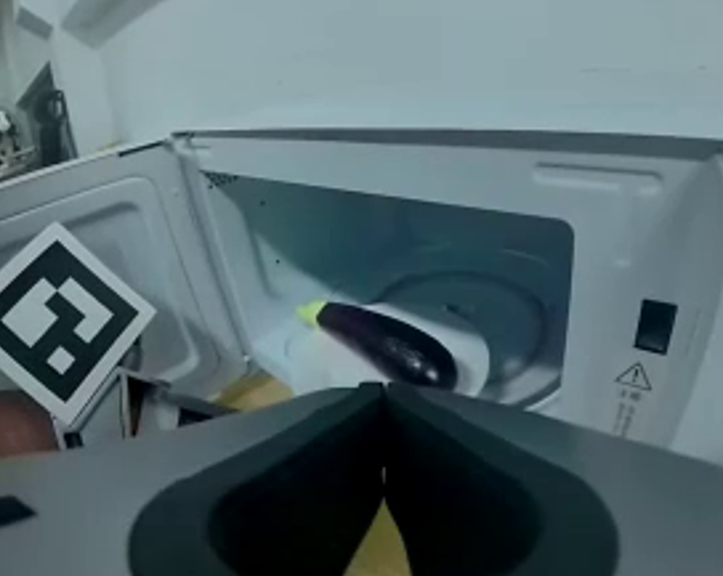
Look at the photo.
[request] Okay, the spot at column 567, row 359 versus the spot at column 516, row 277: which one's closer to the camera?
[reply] The spot at column 567, row 359.
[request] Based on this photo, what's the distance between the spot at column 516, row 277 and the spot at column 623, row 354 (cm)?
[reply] 27.8 cm.
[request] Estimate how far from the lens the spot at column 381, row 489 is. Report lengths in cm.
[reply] 11.5 cm.
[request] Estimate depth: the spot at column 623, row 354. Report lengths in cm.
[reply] 13.9 cm.
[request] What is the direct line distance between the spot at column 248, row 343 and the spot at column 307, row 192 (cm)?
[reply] 16.7 cm.
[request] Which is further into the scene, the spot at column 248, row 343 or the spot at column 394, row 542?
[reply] The spot at column 248, row 343.
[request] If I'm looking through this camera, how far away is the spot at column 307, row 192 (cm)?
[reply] 41.9 cm.
